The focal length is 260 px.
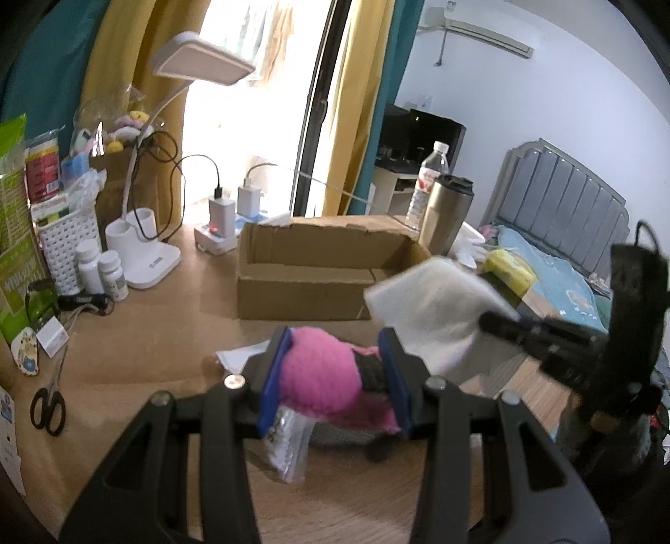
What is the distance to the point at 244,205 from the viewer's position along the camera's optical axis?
438 millimetres

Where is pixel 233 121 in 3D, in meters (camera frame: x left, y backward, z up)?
(0.723, -1.524, 1.070)

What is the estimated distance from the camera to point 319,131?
116.7 cm

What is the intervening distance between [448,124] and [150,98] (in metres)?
1.86

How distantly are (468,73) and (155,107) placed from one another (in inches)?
89.16

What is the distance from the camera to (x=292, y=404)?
92 mm

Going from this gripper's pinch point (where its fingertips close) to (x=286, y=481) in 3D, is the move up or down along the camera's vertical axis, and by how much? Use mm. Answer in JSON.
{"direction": "down", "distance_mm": 131}

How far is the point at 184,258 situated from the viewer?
353 millimetres

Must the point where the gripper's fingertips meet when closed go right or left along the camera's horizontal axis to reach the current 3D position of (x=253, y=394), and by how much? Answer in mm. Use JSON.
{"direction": "left", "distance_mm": 25}

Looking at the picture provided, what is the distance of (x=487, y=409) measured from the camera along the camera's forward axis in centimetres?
6.4

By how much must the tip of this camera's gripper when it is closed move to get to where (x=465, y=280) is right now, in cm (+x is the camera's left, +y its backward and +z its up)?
(-10.7, -5.7, 2.6)

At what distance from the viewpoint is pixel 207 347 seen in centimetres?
24.0

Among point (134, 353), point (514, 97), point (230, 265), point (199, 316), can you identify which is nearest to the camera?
point (134, 353)

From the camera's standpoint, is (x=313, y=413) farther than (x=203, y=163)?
No

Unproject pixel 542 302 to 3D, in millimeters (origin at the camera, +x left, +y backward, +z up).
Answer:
(-484, -445, -75)

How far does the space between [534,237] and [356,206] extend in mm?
1691

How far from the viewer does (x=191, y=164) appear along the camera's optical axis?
1764 mm

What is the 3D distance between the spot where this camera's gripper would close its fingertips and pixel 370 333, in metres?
0.19

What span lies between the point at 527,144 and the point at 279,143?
1.97 metres

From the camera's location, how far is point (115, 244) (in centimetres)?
24.6

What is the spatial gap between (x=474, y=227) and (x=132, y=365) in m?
2.39

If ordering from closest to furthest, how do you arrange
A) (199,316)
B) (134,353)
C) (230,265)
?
(134,353) → (199,316) → (230,265)

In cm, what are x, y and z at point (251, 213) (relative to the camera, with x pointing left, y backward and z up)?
(14.9, -44.2, 10.4)

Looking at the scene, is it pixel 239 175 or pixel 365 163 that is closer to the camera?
pixel 365 163

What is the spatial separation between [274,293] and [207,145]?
6.943 ft

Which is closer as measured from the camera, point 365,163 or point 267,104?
point 365,163

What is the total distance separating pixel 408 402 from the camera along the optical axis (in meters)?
0.07
